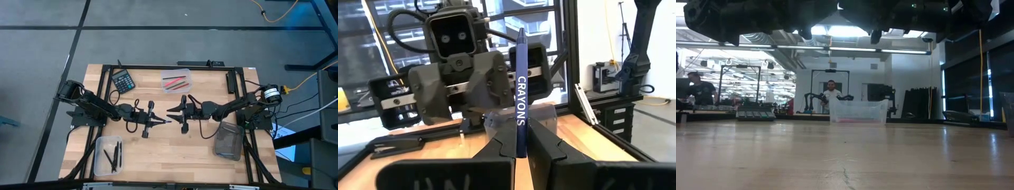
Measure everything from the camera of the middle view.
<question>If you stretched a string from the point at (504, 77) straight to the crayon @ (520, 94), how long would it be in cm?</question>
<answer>5.6 cm</answer>
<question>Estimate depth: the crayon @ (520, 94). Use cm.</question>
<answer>11.8 cm</answer>
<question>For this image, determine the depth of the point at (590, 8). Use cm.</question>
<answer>261.8 cm</answer>
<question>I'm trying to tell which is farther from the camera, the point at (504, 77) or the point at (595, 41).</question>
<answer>The point at (595, 41)</answer>
